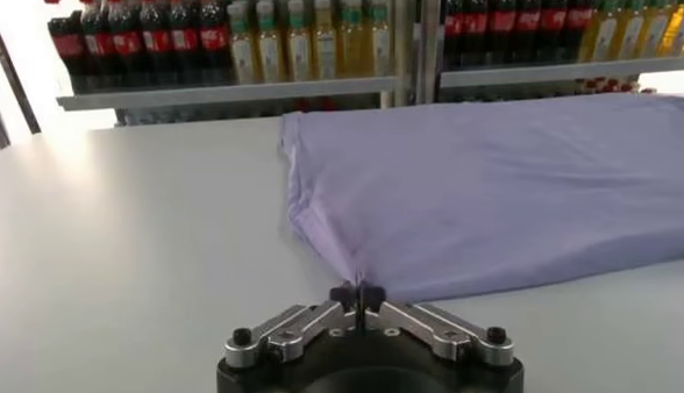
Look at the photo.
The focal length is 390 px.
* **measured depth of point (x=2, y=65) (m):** 0.841
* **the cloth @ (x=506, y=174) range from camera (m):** 0.367
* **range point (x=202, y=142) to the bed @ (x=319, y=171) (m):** No bed in this image.
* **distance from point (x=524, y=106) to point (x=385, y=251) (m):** 0.384
